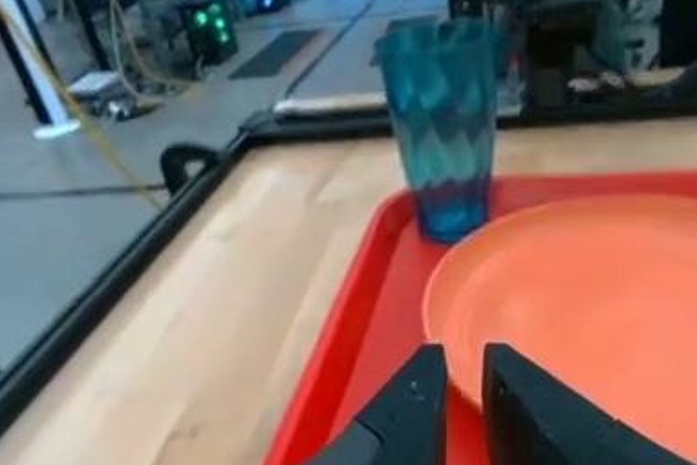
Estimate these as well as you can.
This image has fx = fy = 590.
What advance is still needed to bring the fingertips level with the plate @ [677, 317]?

I'd say 9.8 inches.

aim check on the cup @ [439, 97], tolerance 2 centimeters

No

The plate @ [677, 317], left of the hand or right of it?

I'm going with right.

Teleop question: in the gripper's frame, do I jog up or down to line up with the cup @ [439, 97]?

It's up.

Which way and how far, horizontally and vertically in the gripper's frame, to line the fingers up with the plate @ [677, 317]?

Shift 6.4 inches right and 3.8 inches down.

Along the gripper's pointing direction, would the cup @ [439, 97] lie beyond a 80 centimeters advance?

No

